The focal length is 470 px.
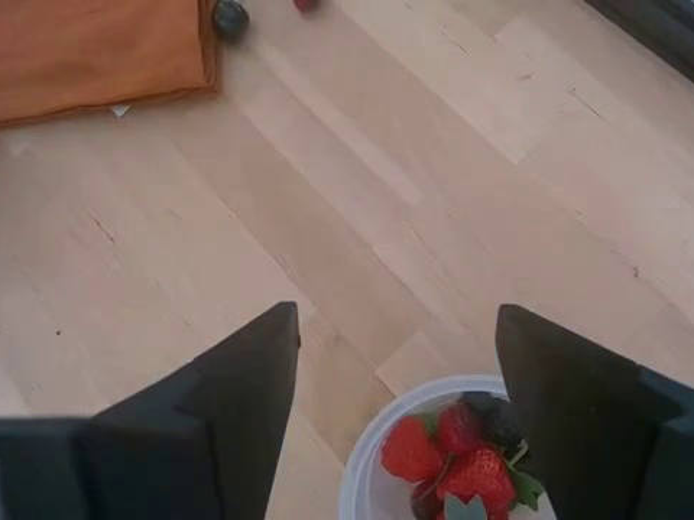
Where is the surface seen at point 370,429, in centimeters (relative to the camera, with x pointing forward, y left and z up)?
(19.3, -1.0, -7.0)

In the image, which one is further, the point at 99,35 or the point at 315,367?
the point at 99,35

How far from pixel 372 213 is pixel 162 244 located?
13.8cm

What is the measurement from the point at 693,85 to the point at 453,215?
0.150 m

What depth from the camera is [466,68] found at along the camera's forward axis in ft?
0.915

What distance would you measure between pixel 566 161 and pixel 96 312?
30.4cm

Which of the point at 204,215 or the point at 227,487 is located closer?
the point at 227,487

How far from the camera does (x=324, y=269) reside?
278mm

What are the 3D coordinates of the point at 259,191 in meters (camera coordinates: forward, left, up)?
(0.295, 0.055, 0.043)

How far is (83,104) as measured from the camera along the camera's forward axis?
1.057 feet

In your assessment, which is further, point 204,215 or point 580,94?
point 204,215

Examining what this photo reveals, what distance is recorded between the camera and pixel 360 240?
277 mm

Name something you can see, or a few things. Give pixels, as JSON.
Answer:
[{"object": "dark berry", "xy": [230, 18]}]

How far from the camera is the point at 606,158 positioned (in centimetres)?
25.5

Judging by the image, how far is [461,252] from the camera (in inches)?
10.38

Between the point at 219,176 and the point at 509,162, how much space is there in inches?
7.08

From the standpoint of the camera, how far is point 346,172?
285 mm

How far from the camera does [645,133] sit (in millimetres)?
253
